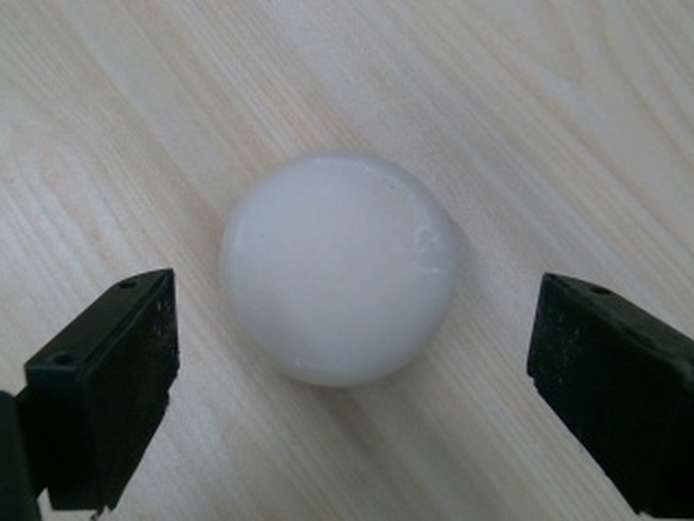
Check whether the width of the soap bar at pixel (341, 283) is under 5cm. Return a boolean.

false

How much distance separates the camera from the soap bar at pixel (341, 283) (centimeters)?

about 12.1cm

